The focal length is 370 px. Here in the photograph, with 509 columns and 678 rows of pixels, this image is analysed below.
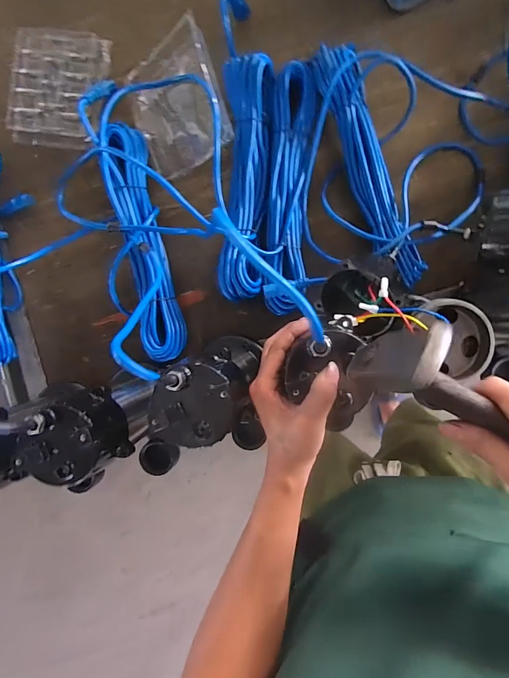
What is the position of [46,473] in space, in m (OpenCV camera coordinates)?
(-0.205, 0.135, 0.373)

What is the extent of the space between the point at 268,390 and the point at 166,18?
2.020 feet

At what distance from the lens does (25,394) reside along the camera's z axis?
2.122 ft

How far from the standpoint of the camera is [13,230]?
0.64m

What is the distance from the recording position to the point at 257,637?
32.0cm

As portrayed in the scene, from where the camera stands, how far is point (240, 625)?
1.049 ft

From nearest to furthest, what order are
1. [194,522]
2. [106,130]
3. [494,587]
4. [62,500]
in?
[494,587]
[106,130]
[62,500]
[194,522]

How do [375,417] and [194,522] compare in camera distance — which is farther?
[194,522]

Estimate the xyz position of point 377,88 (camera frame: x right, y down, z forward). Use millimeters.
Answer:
(184, -371, 548)

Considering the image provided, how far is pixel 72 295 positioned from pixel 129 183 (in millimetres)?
202

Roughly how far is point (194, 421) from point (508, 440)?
0.26 m

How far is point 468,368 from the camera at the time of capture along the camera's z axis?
38.1 centimetres

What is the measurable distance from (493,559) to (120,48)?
831 mm

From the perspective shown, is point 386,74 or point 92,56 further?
point 92,56

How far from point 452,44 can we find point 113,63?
0.52 meters

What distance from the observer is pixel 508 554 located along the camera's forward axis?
327 mm

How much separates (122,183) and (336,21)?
406mm

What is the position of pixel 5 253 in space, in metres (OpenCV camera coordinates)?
(-0.414, -0.142, 0.640)

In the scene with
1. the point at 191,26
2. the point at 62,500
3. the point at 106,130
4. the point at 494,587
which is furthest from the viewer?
the point at 62,500

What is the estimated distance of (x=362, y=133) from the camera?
511 millimetres

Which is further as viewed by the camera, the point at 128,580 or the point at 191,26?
the point at 128,580

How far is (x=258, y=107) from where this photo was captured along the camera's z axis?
0.53 m

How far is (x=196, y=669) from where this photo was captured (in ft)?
1.05
